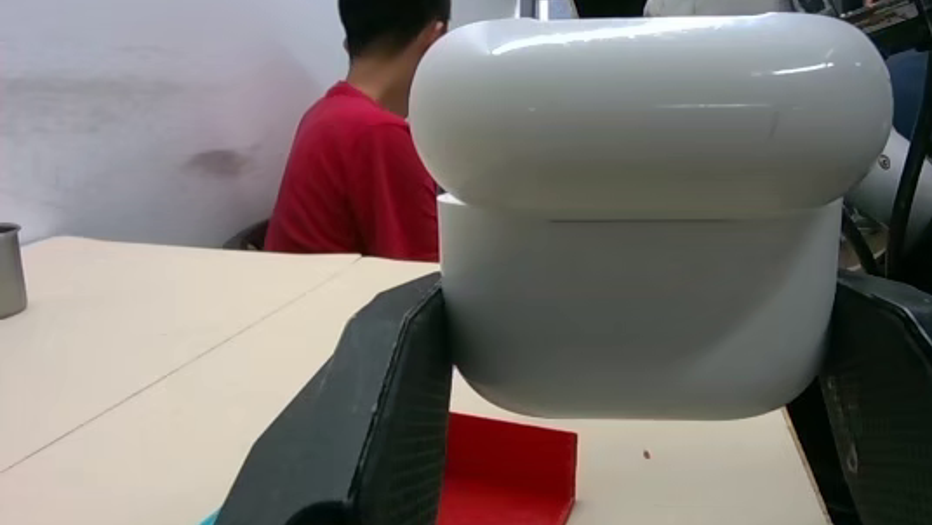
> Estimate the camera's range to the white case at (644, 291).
8.5 cm.
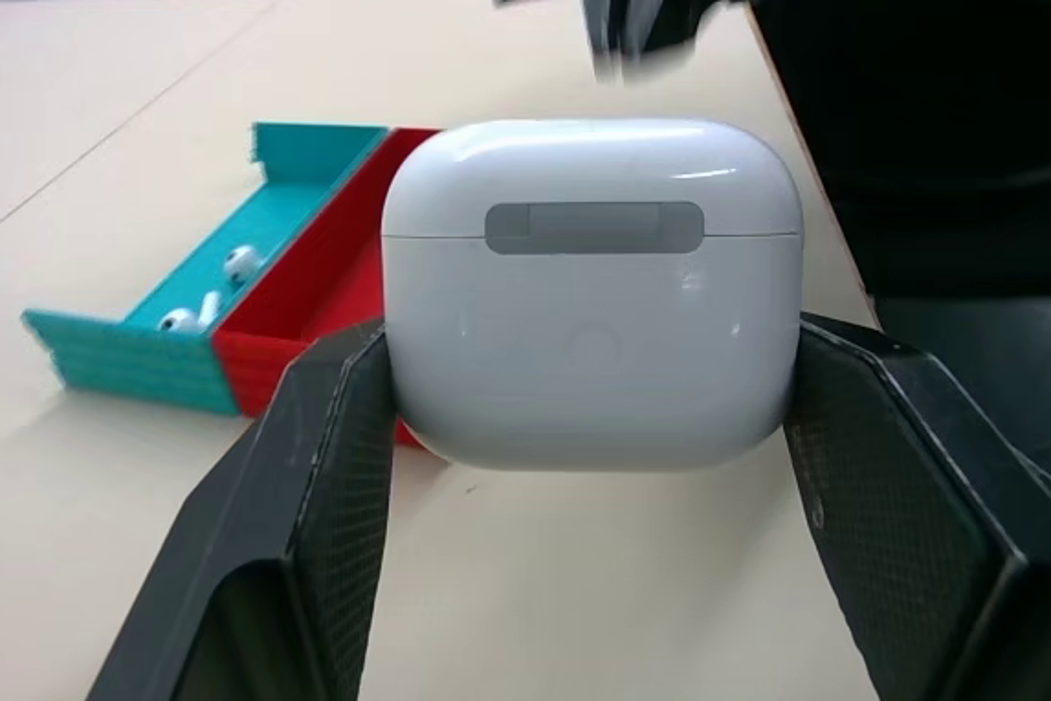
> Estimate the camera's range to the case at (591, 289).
8.6 cm.
